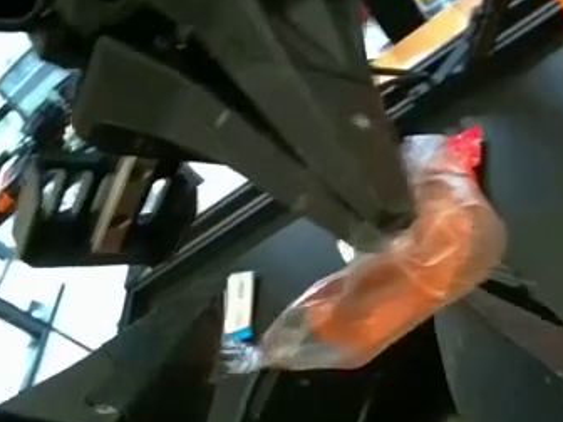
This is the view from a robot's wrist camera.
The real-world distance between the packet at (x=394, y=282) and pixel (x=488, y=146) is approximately 42.8 cm.
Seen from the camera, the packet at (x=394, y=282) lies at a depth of 9.7 cm.
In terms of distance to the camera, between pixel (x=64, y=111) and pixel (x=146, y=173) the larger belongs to pixel (x=64, y=111).
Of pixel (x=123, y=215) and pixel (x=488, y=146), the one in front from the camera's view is pixel (x=123, y=215).
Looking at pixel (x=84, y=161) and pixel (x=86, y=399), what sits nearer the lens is pixel (x=86, y=399).
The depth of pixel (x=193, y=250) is 68.1 cm.
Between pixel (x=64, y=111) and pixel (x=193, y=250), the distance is 161.4 cm.
